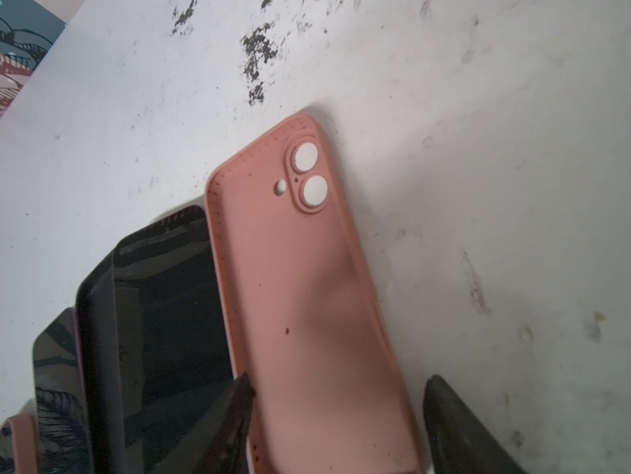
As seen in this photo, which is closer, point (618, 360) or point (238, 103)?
point (618, 360)

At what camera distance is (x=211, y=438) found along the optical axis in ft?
0.232

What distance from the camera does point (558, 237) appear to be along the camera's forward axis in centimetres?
8.1

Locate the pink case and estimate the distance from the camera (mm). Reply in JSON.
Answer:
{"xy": [309, 310], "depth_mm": 121}

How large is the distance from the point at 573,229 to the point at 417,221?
0.159ft

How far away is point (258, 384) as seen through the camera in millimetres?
130

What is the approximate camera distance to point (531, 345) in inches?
3.23

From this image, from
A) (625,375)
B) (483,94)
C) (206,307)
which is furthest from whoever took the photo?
(206,307)

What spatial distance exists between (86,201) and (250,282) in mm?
201

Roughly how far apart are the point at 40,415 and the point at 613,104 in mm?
378

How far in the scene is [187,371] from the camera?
0.155 m

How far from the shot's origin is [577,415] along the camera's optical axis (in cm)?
7.5

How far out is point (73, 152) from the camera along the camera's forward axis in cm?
27.4

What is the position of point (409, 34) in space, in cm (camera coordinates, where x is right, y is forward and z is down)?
(4.1, 11.4, -8.2)

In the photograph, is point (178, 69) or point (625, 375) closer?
point (625, 375)

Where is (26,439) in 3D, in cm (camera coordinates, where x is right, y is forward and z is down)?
(-22.4, 23.5, 14.7)

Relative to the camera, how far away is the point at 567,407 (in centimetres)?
7.6

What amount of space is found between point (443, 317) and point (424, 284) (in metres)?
0.012
